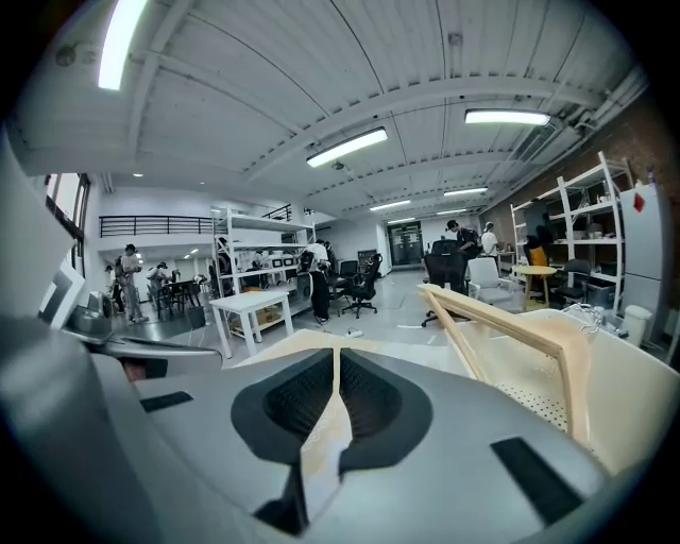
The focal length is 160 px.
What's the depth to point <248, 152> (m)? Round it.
2.07 metres, roughly.
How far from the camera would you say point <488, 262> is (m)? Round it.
Around 1.87 metres.
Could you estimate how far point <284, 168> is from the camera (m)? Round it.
Point <284, 168> sits about 2.75 metres away.
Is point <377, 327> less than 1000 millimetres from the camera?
no
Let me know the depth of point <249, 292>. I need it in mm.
Somewhere near 2054 millimetres.
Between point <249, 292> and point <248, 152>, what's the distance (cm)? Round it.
Roughly 223 centimetres.
